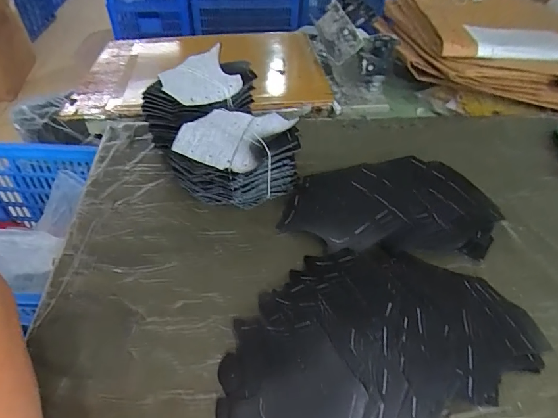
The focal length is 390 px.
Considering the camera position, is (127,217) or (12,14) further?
(12,14)

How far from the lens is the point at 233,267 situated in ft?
1.409

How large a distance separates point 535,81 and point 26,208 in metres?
1.192

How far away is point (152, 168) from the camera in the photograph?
532 millimetres

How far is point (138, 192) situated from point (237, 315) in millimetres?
218

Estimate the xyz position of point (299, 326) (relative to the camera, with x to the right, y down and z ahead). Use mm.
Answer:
(18, 105, 345)

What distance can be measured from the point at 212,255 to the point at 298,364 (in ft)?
0.541

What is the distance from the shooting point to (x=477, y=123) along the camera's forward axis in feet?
1.997

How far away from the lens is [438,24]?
740mm

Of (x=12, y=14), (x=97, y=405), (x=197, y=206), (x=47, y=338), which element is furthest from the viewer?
(x=12, y=14)

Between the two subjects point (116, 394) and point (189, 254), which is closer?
point (116, 394)

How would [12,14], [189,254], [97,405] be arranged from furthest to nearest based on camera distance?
[12,14] → [189,254] → [97,405]

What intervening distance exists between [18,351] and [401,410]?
0.292m

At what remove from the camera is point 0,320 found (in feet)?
0.882

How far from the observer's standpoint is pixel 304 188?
49.5cm

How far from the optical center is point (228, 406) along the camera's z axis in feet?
1.056

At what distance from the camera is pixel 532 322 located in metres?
0.400

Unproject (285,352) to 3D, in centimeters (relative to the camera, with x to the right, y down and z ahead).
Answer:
(0.5, 12.5, 33.6)

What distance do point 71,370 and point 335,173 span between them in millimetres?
348

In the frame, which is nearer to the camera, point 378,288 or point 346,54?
point 378,288

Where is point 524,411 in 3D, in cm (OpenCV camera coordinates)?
(21.3, 17.6, 33.6)

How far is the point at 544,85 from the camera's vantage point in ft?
2.344

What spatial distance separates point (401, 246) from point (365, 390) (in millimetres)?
171
